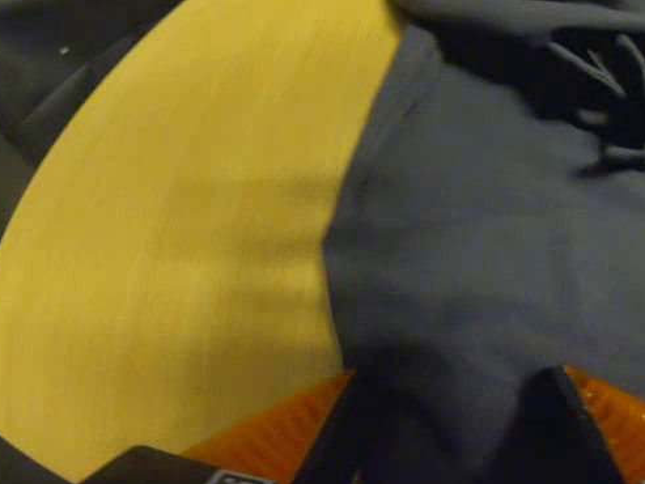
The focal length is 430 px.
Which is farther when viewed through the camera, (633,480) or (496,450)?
(496,450)

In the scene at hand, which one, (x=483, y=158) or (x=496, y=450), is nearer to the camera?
(x=496, y=450)

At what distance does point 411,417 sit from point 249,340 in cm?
7.5

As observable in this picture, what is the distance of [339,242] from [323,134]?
0.275ft

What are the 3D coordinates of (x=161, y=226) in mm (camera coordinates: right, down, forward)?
(-93, -8, 228)

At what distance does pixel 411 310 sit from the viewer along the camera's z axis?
154 millimetres

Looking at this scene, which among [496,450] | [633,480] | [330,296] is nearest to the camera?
[633,480]

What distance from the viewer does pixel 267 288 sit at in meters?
0.18

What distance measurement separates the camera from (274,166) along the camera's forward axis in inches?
8.98

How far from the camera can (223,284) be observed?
19.3 cm

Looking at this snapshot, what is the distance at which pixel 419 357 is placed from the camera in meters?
0.14

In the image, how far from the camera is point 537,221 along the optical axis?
0.16 metres

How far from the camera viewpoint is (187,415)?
0.16 metres

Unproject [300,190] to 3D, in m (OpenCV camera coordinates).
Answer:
(-0.012, -0.029, 0.212)

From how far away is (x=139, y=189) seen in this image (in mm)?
255

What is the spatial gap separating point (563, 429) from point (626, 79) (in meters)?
0.19

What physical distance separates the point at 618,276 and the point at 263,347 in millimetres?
148

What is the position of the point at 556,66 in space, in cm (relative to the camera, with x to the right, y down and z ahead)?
(12.3, -11.2, 18.5)

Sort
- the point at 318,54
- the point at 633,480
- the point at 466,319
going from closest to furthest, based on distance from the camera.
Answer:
the point at 633,480 → the point at 466,319 → the point at 318,54

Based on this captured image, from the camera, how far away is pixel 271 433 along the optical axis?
10.6cm

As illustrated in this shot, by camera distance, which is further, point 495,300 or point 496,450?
point 495,300

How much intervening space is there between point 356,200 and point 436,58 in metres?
0.13

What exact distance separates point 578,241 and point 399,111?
0.420 feet
